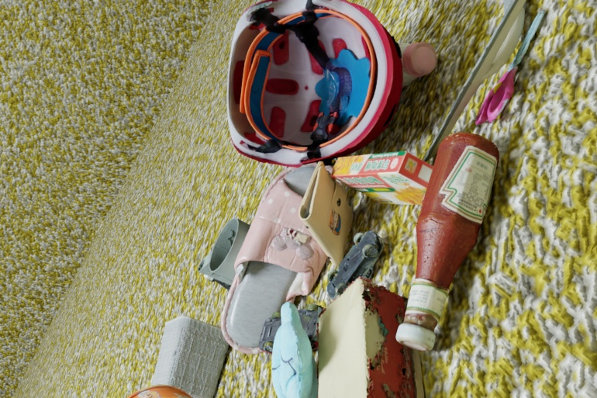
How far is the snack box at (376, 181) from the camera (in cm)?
77.4
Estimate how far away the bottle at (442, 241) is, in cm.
65.9
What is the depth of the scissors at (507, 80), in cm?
72.2
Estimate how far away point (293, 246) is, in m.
0.90
